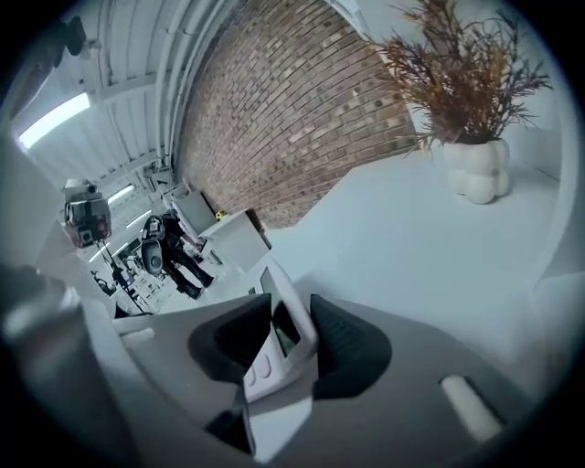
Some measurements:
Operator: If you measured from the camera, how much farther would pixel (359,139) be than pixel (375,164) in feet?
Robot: 0.4 feet.
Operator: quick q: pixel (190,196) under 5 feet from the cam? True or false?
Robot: False.
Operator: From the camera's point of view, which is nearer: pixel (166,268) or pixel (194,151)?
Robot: Pixel (166,268).
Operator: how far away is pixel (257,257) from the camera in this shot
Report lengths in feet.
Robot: 5.9 feet.
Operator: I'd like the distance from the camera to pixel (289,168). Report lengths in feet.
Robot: 3.6 feet.
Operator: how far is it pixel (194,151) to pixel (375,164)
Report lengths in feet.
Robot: 8.4 feet.
